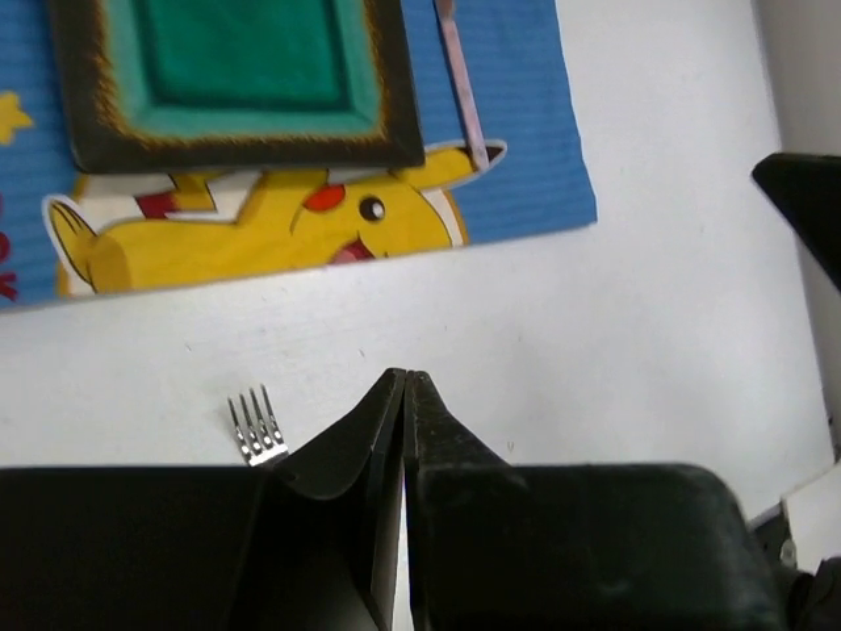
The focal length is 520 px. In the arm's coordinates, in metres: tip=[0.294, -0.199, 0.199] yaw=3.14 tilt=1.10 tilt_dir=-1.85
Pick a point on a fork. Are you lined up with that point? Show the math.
Fork: pixel (260, 441)
Where the gripper would land if it went straight down: (270, 388)
Error right in the picture: about -0.005 m
Error up in the picture: about -0.031 m
Picture right, in the arm's axes = (cos(yaw), sin(yaw)) = (cos(3.14), sin(3.14)) = (-1.000, 0.002)
Picture up, in the arm's axes = (-sin(yaw), cos(yaw)) = (-0.002, -1.000)
Move = error right * picture right + error up * picture up = -0.005 * (-1.000, 0.002) + (-0.031) * (-0.002, -1.000) = (0.005, 0.031) m
Target = tip + move = (0.294, -0.199) + (0.005, 0.031) = (0.299, -0.168) m
Distance to move = sqrt(0.005^2 + 0.031^2) = 0.031 m
Lined up (within 0.02 m)? 0.031 >= 0.02, so no
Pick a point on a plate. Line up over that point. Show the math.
Plate: pixel (185, 84)
Where the gripper would land if it went straight down: (270, 388)
Error right in the picture: about -0.058 m
Error up in the picture: about 0.174 m
Picture right, in the arm's axes = (cos(yaw), sin(yaw)) = (cos(3.14), sin(3.14)) = (-1.000, 0.002)
Picture up, in the arm's axes = (-sin(yaw), cos(yaw)) = (-0.002, -1.000)
Move = error right * picture right + error up * picture up = -0.058 * (-1.000, 0.002) + 0.174 * (-0.002, -1.000) = (0.058, -0.174) m
Target = tip + move = (0.294, -0.199) + (0.058, -0.174) = (0.352, -0.373) m
Distance to move = sqrt(0.058^2 + (-0.174)^2) = 0.183 m
Lined up before the move (within 0.02 m)? 0.183 >= 0.02, so no
